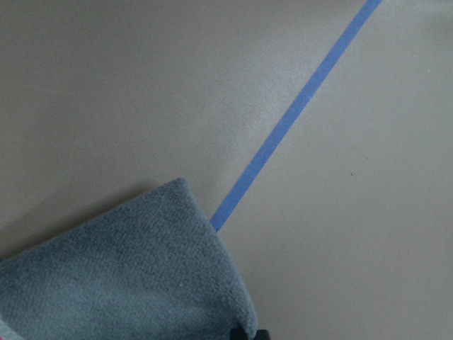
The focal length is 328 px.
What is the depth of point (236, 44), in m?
0.226
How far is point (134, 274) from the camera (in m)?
0.165
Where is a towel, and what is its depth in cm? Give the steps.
Pixel: (127, 283)
Edge pixels: (7, 259), (231, 259)
Apparent span = 231 - 7 = 224 px
Physical span: about 11.2 cm
Depth = focal length * physical span / apparent span = 328 * 11.2 / 224 = 16.4 cm
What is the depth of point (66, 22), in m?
0.184
